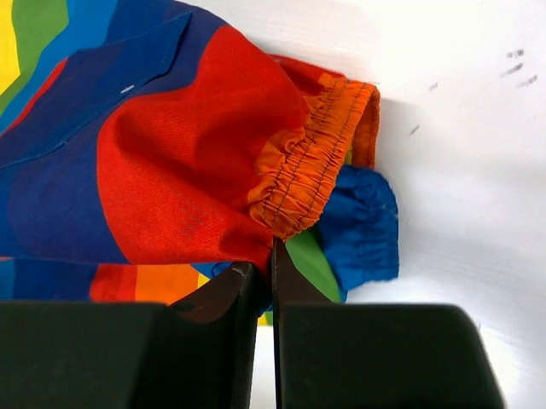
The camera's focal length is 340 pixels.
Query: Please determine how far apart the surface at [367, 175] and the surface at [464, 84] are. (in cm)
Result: 10.3 centimetres.
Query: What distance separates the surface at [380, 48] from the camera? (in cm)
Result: 27.5 centimetres.
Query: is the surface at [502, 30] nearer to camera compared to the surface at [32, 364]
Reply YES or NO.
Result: NO.
